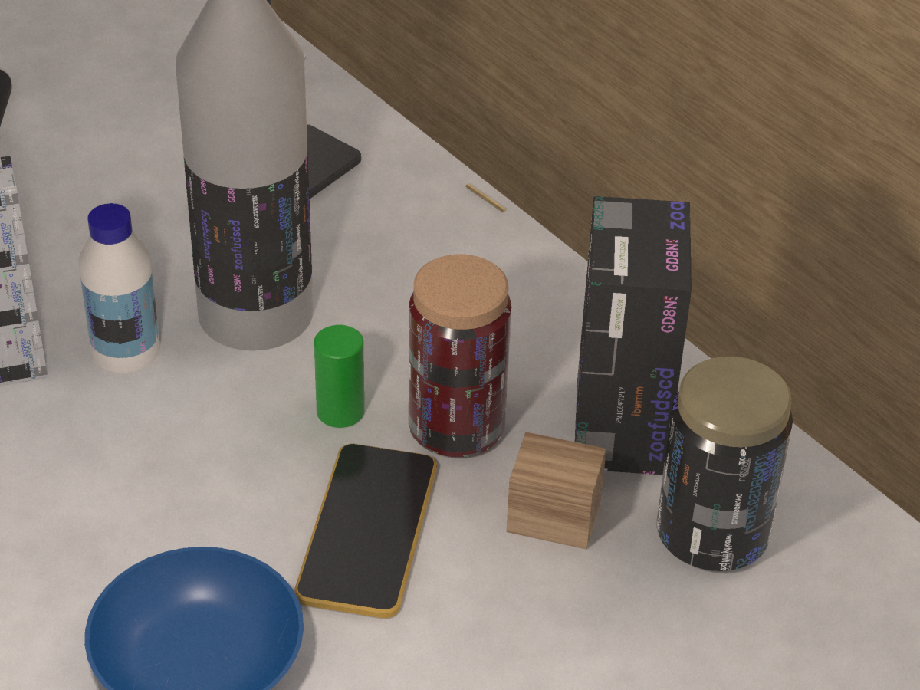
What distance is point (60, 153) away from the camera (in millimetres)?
1656

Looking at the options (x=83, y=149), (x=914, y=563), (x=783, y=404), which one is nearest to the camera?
(x=783, y=404)

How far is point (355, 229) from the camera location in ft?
5.226

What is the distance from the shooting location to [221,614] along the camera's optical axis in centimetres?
129.8

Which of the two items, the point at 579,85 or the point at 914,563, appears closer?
the point at 914,563

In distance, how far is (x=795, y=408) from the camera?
1.922 meters

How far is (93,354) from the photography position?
4.820 ft

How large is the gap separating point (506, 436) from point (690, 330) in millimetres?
619

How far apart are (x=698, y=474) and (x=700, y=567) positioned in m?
0.086

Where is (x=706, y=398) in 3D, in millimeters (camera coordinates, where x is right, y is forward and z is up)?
(157, 1268, -34)

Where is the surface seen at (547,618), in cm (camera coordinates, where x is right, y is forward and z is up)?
(5.8, 130.7, -18.0)

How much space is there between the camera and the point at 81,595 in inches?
51.64

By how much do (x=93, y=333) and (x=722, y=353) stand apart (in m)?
0.750

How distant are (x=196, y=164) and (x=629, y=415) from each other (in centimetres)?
34.8

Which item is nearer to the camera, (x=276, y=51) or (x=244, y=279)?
(x=276, y=51)

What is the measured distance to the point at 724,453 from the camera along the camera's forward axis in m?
1.258

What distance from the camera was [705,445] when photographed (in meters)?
1.262
